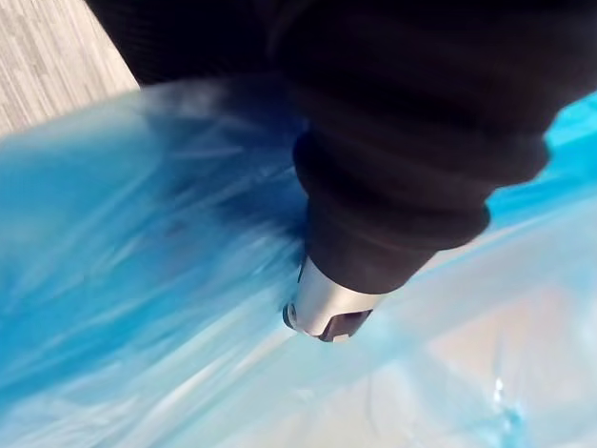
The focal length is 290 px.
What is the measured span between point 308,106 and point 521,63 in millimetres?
45

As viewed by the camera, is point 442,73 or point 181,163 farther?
point 181,163

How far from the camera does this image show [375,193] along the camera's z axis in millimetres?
83

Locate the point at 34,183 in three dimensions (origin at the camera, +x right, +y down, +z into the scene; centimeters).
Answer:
(-11.0, -1.7, 12.2)

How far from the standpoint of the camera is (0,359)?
0.132m

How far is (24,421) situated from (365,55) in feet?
0.727

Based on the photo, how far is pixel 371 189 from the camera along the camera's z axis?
0.270 ft

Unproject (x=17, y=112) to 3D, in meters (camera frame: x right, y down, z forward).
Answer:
(-0.733, -0.289, 0.762)

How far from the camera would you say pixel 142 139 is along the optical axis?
13.2 cm

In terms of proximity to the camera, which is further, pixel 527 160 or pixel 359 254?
pixel 359 254

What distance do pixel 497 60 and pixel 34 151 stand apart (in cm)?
15.7

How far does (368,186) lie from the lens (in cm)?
8.2

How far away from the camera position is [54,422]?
0.503 feet

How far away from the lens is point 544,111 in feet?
0.204

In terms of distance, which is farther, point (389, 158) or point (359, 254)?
point (359, 254)

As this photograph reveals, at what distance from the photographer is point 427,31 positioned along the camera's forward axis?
5.5cm

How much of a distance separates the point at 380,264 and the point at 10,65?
1.117 meters
